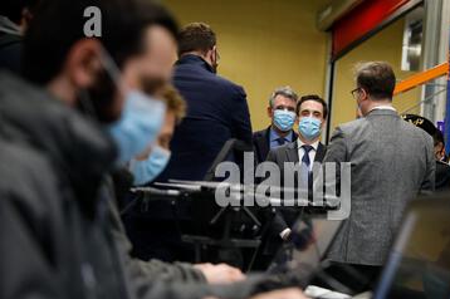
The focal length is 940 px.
Quick one: depth of the blue surgical mask located at 137,125? I need it in m. Return JSON.
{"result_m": 1.90}
